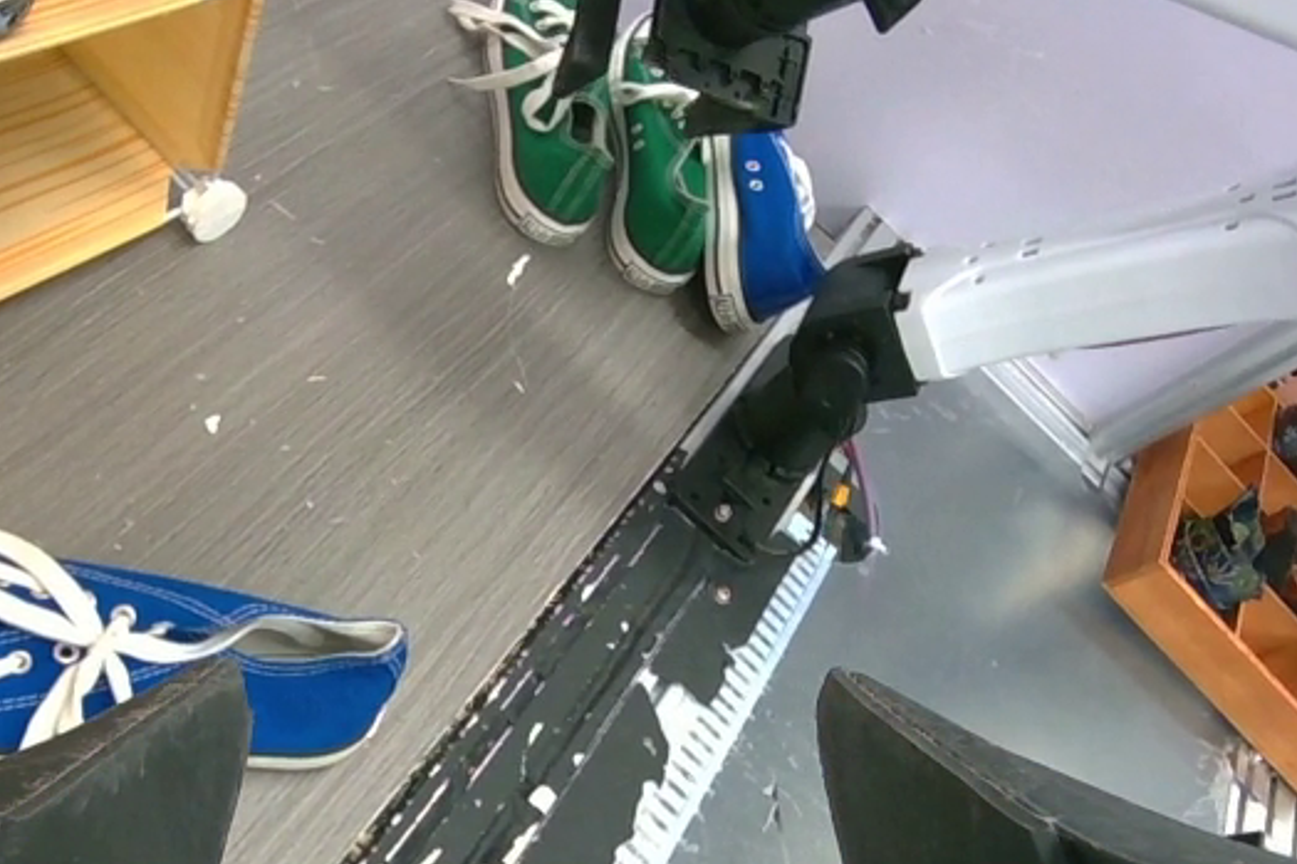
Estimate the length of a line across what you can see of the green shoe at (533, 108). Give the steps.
Real size ≈ 7.6 cm
Edge pixels: (493, 118), (604, 91)
Apparent size = √((604 − 493)² + (118 − 91)²) = 114 px
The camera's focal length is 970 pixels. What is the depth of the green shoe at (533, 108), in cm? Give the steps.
Distance from the camera = focal length × real size ÷ apparent size = 970 × 7.6 ÷ 114 = 64.7 cm
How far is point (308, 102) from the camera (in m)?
0.602
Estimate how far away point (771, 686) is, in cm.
58.2
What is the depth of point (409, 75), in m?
0.651
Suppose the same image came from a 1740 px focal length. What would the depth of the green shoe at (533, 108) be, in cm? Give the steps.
Distance from the camera = focal length × real size ÷ apparent size = 1740 × 7.6 ÷ 114 = 116.0 cm
